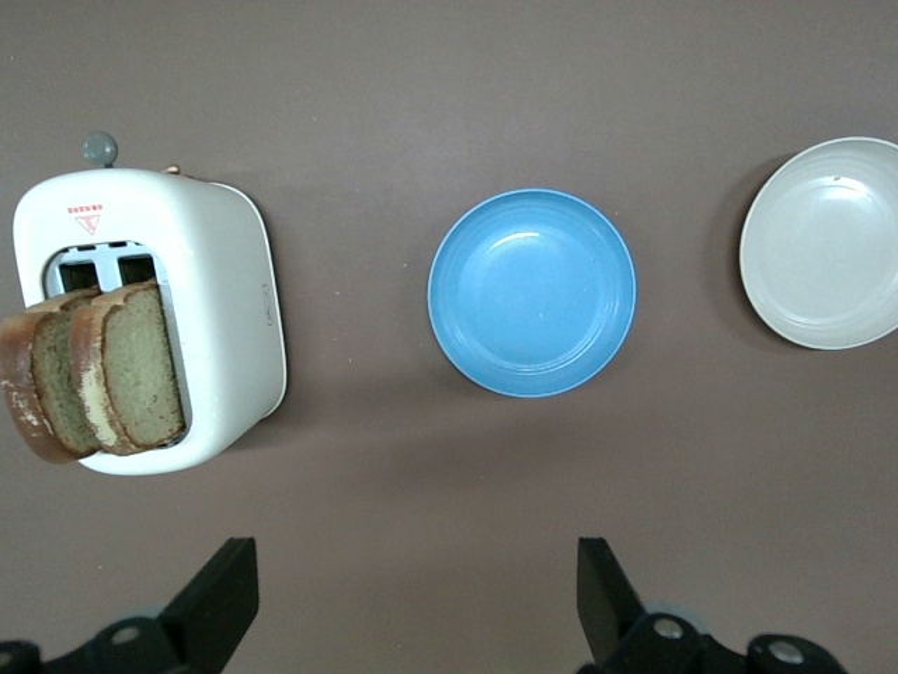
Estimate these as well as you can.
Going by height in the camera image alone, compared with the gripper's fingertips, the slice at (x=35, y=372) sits higher.
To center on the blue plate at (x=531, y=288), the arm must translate right.
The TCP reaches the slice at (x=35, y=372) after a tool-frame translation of 23.7cm left, 3.1cm up and 15.7cm forward.
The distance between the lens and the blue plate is 53.3cm.
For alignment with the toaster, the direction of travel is left.
